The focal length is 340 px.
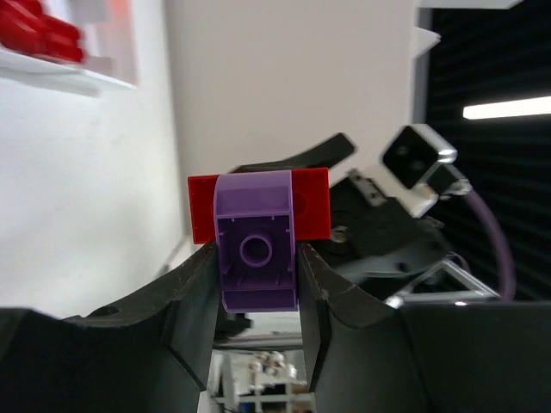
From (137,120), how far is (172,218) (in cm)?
23.4

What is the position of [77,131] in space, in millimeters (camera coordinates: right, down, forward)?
(-205, -83, 343)

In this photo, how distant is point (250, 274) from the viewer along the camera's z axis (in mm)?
146

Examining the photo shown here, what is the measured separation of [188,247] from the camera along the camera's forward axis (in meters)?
0.80

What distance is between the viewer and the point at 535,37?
90.85 inches

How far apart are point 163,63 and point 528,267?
2986 mm

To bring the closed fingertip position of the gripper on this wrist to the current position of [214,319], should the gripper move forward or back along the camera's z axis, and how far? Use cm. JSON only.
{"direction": "back", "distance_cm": 2.8}

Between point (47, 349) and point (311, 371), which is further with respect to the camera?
point (311, 371)

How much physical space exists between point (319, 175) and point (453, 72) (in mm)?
3641

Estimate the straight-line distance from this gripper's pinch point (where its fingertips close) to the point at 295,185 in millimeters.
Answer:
32

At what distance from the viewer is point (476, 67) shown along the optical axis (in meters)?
2.84

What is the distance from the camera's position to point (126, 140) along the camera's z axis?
18.43 inches

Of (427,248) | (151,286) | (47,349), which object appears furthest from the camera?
(427,248)

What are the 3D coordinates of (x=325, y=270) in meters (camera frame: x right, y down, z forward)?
(0.015, 0.018, 0.105)

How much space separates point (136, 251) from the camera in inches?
19.18

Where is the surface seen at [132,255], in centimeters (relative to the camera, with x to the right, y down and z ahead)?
(-20.4, 6.2, 47.3)

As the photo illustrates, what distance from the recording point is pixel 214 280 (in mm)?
122

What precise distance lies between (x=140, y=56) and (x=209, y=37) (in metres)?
0.23

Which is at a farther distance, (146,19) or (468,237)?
(468,237)

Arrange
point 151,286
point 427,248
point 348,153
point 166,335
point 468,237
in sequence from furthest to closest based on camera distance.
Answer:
point 468,237 > point 348,153 > point 427,248 > point 151,286 > point 166,335

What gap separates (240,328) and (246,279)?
395mm

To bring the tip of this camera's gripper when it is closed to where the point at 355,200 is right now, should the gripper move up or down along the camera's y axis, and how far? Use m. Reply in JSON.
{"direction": "up", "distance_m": 0.025}

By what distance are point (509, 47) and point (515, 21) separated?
0.18 metres

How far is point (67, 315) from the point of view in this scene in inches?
12.39

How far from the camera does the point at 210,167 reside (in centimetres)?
78.0

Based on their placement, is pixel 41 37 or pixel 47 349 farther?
pixel 41 37

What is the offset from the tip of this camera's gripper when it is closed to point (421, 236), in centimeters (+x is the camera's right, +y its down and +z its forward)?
(10.7, 0.1, 8.7)
